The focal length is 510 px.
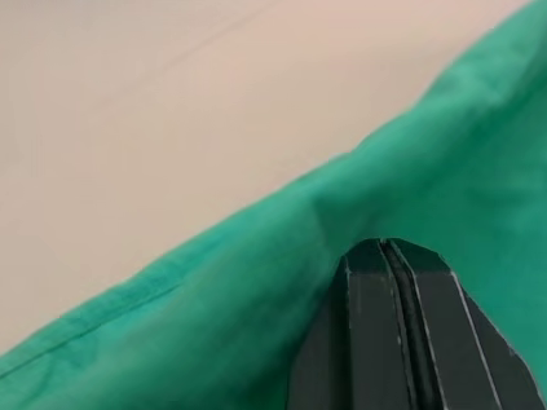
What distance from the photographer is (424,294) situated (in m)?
0.068

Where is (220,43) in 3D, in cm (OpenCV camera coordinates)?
(-3.4, -10.6, 34.0)

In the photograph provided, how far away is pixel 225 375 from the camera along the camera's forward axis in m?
0.069

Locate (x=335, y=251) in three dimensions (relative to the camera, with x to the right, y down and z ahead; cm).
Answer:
(1.0, 0.7, 8.0)

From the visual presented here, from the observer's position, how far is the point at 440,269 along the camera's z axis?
0.072 meters

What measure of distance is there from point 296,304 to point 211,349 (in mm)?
13

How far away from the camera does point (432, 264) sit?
0.073m

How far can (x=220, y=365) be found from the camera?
6.9 cm

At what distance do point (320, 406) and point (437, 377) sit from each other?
14 mm

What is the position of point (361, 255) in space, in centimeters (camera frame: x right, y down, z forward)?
(1.3, 0.7, 7.3)

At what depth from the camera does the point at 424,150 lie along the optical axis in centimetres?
9.3

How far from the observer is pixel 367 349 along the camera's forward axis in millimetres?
61

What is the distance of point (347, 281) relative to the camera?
70 millimetres

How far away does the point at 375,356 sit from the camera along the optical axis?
6.0 cm
